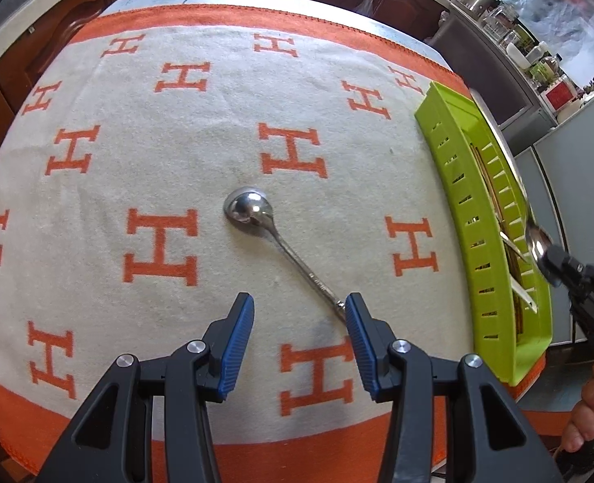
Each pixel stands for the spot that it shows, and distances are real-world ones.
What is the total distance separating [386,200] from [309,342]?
11.8 cm

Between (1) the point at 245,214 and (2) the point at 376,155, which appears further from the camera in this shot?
(2) the point at 376,155

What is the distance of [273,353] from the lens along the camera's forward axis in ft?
0.430

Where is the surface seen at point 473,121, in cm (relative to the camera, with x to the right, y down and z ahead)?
(23.4, -15.6, 24.4)

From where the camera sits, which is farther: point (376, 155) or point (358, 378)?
point (376, 155)

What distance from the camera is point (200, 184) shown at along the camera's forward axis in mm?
146

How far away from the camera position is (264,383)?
12.5 cm

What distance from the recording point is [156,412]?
0.101m

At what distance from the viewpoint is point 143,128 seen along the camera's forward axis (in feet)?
0.473

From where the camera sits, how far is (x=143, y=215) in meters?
0.131

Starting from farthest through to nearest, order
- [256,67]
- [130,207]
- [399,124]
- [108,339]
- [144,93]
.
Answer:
1. [399,124]
2. [256,67]
3. [144,93]
4. [130,207]
5. [108,339]

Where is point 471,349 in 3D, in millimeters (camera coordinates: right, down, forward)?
(155, 99, 170)

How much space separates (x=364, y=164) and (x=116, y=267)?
188mm

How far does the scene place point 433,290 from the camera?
17.3 centimetres

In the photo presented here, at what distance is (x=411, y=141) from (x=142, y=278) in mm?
250

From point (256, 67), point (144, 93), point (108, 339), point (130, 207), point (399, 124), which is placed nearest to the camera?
point (108, 339)

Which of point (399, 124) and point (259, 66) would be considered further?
point (399, 124)

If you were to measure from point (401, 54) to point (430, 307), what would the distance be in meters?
0.366

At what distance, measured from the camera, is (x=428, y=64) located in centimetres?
30.8

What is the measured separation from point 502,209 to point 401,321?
0.686 feet

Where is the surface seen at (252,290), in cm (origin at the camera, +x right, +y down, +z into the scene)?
(-2.5, 2.8, 13.8)

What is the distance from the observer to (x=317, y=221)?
0.161 m

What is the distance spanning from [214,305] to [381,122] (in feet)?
0.686
